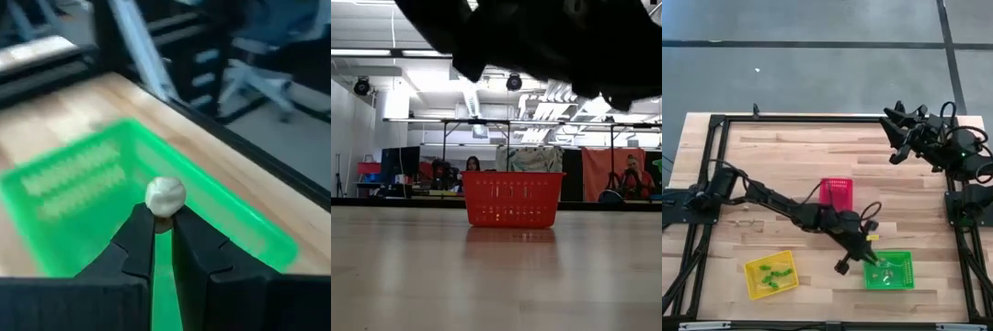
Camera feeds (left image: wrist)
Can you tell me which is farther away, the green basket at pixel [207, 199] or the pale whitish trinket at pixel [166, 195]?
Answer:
The green basket.
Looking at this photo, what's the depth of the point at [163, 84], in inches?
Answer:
Approximately 14.6 inches.
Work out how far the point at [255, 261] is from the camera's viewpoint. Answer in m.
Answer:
Approximately 0.067 meters.
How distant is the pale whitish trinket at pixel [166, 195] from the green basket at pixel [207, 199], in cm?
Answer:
Approximately 10.4 centimeters.
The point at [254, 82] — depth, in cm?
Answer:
Approximately 197.1 centimeters.
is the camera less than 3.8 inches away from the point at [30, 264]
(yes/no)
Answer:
No.
